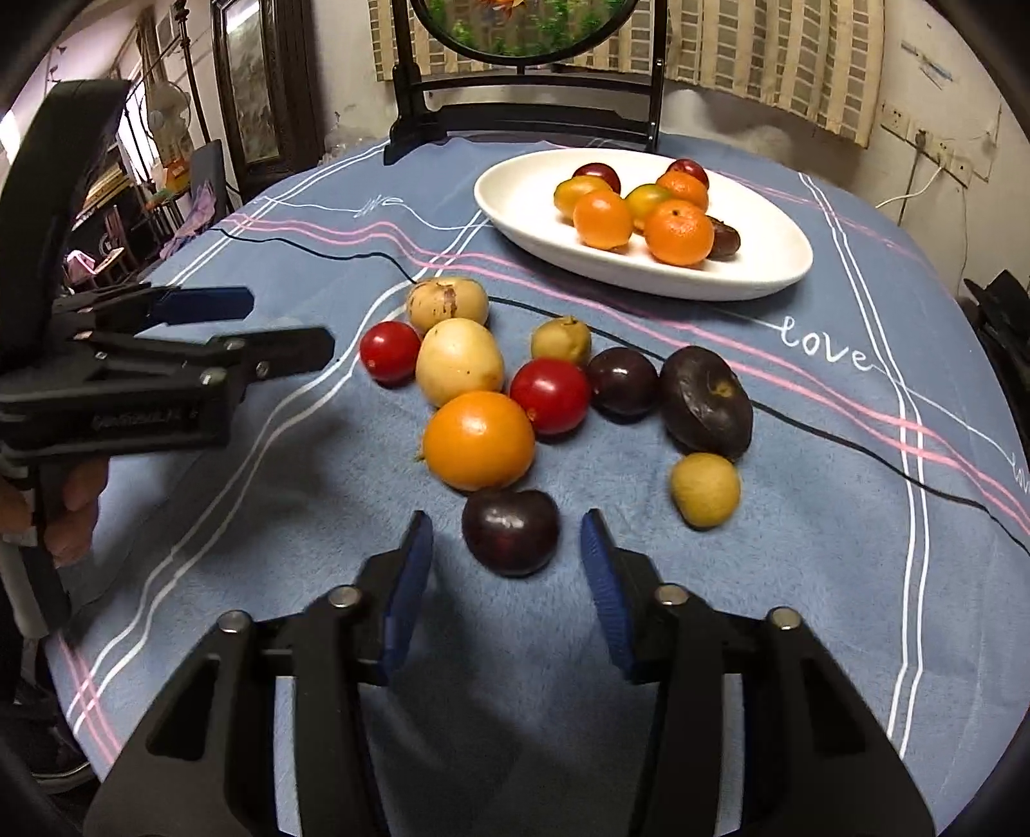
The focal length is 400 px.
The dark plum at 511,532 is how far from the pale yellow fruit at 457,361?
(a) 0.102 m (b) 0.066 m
(b)

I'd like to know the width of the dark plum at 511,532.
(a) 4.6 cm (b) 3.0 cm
(b)

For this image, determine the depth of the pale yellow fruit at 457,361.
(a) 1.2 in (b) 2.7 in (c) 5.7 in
(c)

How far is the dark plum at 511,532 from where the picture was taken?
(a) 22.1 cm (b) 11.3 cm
(b)

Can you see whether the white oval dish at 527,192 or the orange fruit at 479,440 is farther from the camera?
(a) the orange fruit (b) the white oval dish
(b)

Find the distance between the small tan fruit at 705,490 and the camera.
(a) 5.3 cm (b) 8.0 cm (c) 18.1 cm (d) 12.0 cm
(d)

